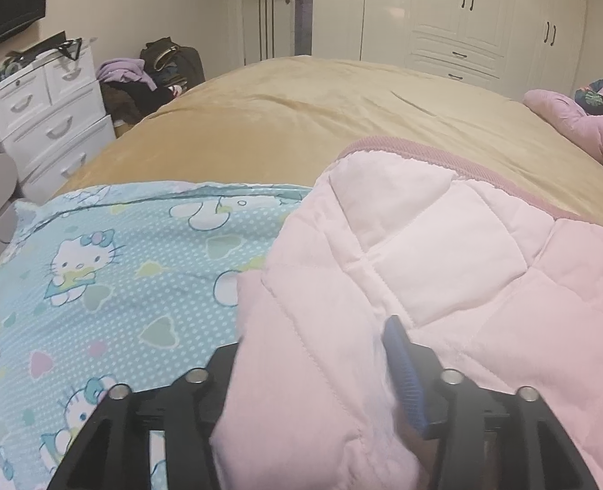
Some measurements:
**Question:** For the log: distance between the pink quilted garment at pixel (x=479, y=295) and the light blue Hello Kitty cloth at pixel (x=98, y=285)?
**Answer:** 10.9 in.

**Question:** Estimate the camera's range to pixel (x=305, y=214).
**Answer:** 5.3 in.

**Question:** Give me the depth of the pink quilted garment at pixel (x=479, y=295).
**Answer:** 4.1 in.

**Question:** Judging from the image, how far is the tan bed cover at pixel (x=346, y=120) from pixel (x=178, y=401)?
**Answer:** 18.7 in.

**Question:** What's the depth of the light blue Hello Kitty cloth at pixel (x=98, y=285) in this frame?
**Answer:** 7.7 in.

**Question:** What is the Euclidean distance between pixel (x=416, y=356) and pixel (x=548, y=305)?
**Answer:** 3.0 in.

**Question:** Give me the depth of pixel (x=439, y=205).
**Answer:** 4.9 in.

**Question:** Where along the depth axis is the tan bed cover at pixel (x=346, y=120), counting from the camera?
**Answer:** 17.5 in.

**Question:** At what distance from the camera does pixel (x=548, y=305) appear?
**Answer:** 3.4 in.

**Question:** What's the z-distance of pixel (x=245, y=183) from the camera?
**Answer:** 11.1 in.

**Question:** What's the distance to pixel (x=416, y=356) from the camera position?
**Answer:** 3.2 in.

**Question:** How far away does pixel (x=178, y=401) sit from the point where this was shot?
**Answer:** 2.4 in.

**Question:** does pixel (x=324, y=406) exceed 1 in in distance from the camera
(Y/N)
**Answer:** Y.

